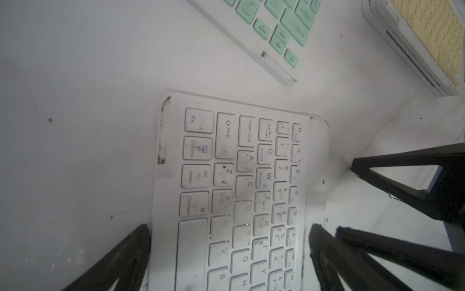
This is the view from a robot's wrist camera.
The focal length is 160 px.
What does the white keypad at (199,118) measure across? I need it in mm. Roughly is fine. 18 mm
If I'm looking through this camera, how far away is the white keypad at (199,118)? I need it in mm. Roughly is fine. 102 mm
